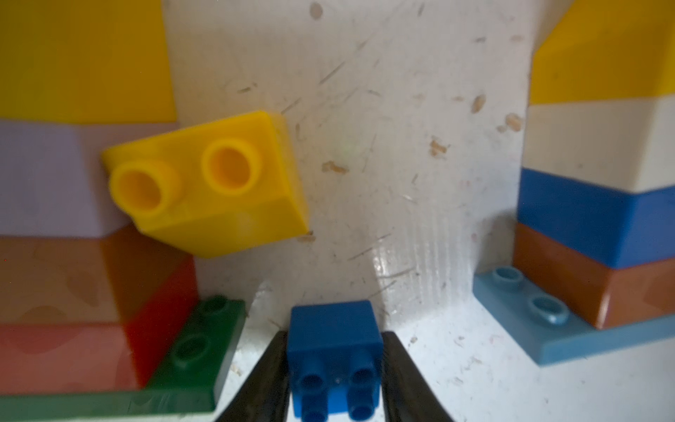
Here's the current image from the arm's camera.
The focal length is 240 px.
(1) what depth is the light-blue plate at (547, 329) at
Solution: It's roughly 6.9 cm from the lens.
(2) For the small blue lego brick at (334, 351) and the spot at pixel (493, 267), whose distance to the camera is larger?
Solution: The spot at pixel (493, 267) is deeper.
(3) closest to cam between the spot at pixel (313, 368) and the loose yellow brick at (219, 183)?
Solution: The loose yellow brick at (219, 183), it seems.
